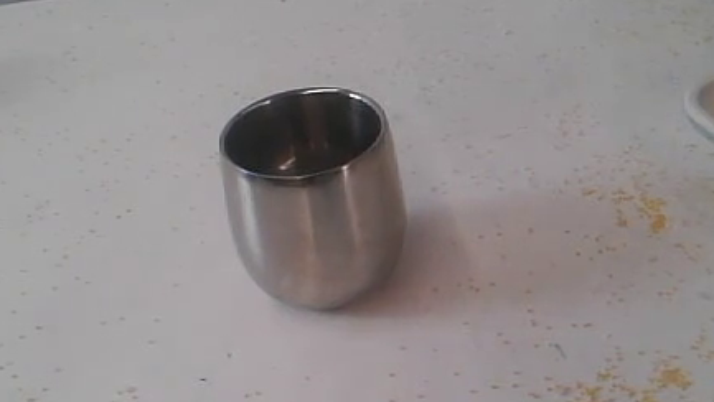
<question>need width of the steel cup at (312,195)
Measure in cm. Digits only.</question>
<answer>7.2</answer>
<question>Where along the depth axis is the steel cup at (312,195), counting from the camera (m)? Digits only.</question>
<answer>0.304</answer>
